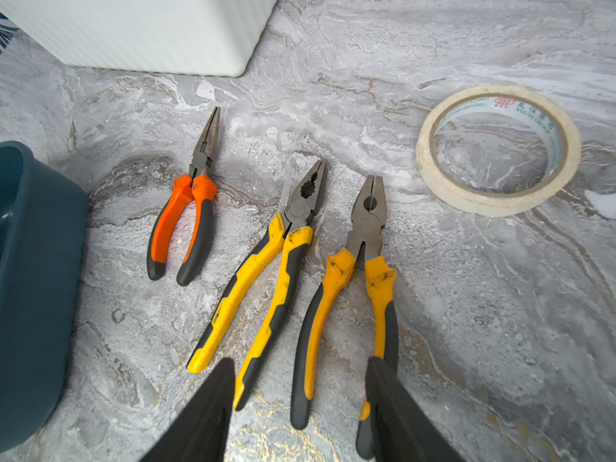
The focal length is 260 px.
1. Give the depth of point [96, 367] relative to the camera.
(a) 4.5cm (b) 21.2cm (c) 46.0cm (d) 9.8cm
(b)
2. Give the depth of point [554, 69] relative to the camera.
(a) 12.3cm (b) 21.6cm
(b)
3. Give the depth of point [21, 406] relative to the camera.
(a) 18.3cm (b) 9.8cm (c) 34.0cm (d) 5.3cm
(a)
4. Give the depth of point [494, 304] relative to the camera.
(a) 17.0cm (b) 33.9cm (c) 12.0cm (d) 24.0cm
(a)
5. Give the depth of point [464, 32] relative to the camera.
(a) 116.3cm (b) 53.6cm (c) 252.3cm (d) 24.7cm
(d)
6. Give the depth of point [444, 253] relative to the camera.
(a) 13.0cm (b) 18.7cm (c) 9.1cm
(b)
